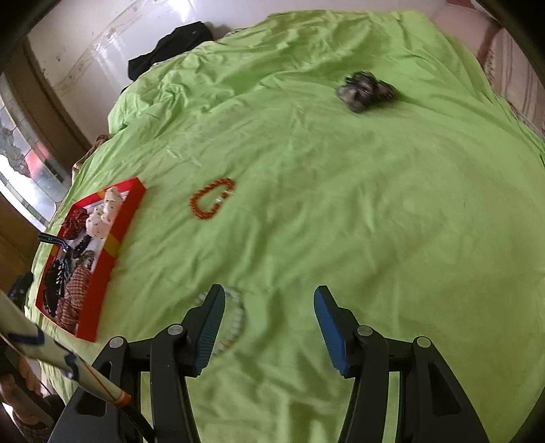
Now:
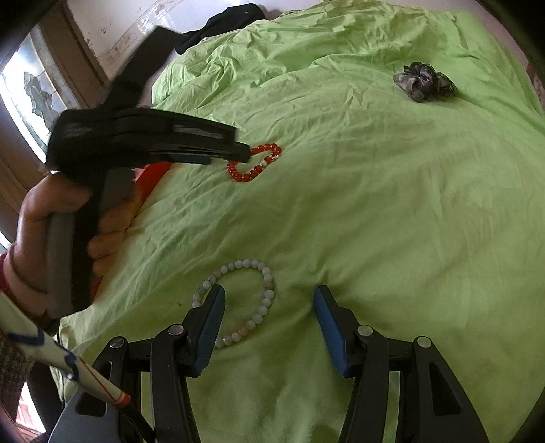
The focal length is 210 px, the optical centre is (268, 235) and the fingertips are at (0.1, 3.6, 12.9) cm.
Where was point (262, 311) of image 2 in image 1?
[237, 326]
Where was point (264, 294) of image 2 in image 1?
[237, 313]
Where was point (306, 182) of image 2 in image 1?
[257, 215]
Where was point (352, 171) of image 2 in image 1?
[295, 199]
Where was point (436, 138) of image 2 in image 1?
[374, 151]
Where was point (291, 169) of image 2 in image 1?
[244, 203]
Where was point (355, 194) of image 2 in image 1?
[298, 221]
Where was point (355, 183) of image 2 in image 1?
[298, 210]
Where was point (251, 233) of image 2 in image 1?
[219, 266]
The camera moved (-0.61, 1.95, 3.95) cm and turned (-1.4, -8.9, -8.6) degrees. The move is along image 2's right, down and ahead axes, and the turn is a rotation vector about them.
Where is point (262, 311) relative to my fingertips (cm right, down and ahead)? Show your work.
Match in image 1: (237, 326)
Lens distortion: small
With the camera's turn undone = (237, 326) rotated by (1.4, 8.9, 8.6) degrees = (257, 316)
Disparity in x = 257 - 262 = -5 px, too small to triangulate
Depth by eye: about 11.5 cm
Right of the camera: about -0.4 cm
Down from the camera: about 4.4 cm
Offset = (right, down, depth) - fingertips = (-0.4, 4.4, 11.5) - (0.1, 3.6, 12.9) = (-0.5, 0.8, -1.4) cm
Between the fingers? yes
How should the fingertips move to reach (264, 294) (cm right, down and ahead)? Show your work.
Match in image 1: (237, 313)
Lens distortion: small
With the camera's turn undone = (237, 313) rotated by (1.4, 8.9, 8.6) degrees = (259, 303)
Disparity in y = 303 - 294 = 9 px, too small to triangulate
Depth by eye: about 12.2 cm
Right of the camera: about -0.2 cm
Down from the camera: about 3.6 cm
Offset = (right, down, depth) - fingertips = (-0.2, 3.6, 12.2) - (0.1, 3.6, 12.9) = (-0.3, 0.0, -0.7) cm
Between the fingers? yes
